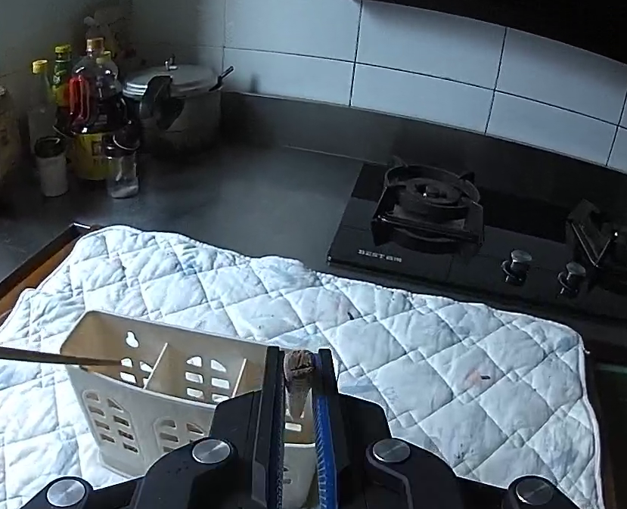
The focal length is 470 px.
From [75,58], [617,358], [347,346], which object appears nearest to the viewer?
[347,346]

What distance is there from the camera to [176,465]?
2.89 inches

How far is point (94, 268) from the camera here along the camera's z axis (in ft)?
1.949

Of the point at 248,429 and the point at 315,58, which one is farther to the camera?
the point at 315,58

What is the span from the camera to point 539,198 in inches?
40.26

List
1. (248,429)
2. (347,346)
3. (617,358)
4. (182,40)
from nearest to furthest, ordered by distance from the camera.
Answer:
(248,429) → (347,346) → (617,358) → (182,40)

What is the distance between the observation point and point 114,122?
80.7cm

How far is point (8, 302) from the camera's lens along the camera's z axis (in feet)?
1.728

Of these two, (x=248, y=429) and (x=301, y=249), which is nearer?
(x=248, y=429)

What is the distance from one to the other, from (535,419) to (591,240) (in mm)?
512

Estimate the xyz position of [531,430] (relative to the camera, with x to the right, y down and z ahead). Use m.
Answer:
(0.235, 0.189, 0.437)

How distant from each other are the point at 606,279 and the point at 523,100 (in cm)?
44.6

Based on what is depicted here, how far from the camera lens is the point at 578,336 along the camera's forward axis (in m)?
0.567

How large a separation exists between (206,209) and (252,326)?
341mm

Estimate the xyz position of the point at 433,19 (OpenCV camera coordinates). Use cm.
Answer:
(26.8, -51.1, 90.3)

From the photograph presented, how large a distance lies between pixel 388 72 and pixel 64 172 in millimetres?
725

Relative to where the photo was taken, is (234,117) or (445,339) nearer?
(445,339)

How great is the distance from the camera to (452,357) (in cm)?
52.6

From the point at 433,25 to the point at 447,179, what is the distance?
349 millimetres

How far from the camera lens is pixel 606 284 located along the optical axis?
73.5 cm

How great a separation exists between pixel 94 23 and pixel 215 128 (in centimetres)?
40.2

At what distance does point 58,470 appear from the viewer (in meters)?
0.341

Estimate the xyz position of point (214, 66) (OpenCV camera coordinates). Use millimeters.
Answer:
(-243, -467, 1077)
